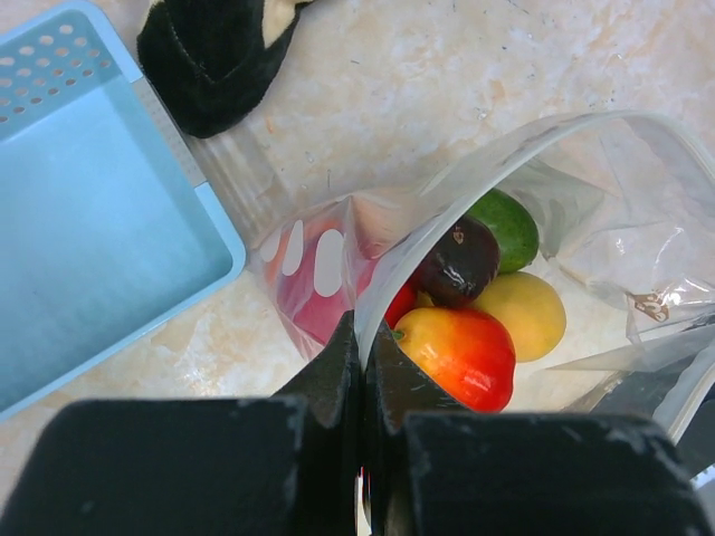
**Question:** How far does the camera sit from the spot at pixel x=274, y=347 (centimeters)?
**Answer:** 37.5 centimeters

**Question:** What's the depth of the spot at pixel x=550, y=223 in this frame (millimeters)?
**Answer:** 247 millimeters

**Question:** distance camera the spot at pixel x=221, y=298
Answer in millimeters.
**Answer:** 371 millimeters

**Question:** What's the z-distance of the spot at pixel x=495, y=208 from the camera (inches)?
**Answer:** 9.3 inches

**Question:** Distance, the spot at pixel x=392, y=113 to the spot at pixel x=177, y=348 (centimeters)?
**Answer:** 27.3 centimeters

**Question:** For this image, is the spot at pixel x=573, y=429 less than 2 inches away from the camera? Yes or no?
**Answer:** yes

